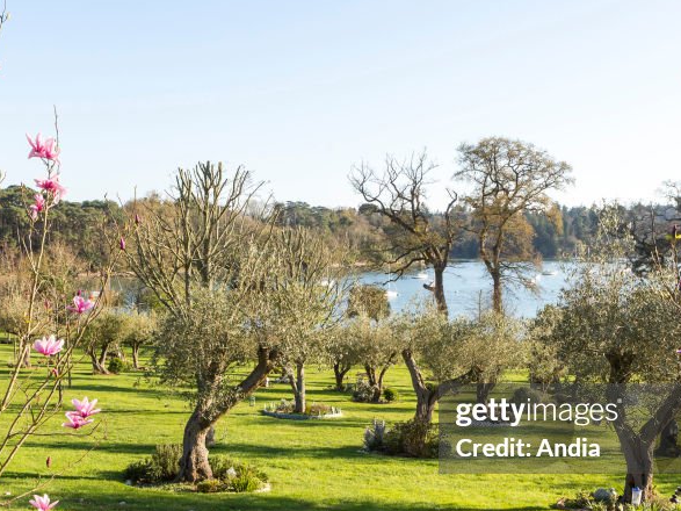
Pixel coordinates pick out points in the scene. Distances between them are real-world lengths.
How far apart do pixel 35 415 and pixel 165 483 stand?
9.22 metres

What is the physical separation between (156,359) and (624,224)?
14688mm

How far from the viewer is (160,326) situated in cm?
1648

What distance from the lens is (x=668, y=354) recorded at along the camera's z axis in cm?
1400

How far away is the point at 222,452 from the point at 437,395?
25.5 feet

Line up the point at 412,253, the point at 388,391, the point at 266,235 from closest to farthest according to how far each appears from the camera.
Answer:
the point at 266,235 < the point at 388,391 < the point at 412,253

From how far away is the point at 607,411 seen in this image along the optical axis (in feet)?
51.4

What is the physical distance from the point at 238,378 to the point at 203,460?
121 inches

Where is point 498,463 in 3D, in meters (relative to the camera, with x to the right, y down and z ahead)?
(4.36, 5.77, 21.14)

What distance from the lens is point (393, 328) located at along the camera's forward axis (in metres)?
29.7

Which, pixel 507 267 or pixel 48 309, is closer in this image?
pixel 48 309

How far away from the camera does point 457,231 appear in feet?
144

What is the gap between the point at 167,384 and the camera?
52.6ft

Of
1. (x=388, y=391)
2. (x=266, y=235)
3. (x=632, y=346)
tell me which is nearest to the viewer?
(x=632, y=346)

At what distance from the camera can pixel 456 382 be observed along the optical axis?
25827 millimetres

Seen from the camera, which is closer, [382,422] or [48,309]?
[48,309]

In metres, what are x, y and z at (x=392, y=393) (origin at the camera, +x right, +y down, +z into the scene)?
(2.44, 6.47, 35.93)

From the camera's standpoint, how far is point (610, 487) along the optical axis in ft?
57.1

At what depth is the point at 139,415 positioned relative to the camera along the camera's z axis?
1034 inches

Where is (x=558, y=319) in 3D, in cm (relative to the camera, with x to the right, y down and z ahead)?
(452, 135, 1603)

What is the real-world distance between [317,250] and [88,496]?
53.9 feet

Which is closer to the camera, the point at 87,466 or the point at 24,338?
the point at 24,338

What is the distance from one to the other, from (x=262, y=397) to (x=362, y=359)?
5.27m
